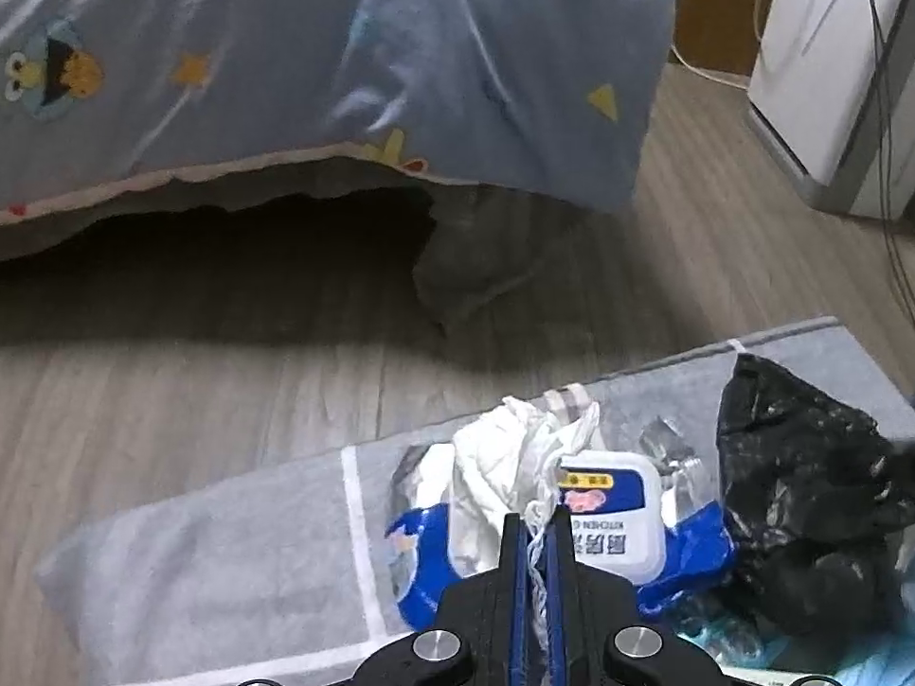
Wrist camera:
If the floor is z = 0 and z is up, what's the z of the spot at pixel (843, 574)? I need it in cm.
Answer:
6 cm.
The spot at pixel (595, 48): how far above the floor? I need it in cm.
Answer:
9 cm.
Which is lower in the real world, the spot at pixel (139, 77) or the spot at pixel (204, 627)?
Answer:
The spot at pixel (204, 627).
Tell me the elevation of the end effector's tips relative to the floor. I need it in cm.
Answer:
14 cm.
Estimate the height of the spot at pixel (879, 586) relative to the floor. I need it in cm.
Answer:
5 cm.
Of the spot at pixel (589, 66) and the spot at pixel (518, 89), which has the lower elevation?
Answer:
The spot at pixel (518, 89).
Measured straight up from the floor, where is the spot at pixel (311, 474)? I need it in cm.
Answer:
0 cm.
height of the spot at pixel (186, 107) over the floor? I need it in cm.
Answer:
4 cm.
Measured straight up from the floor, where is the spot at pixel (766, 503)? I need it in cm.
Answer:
5 cm.
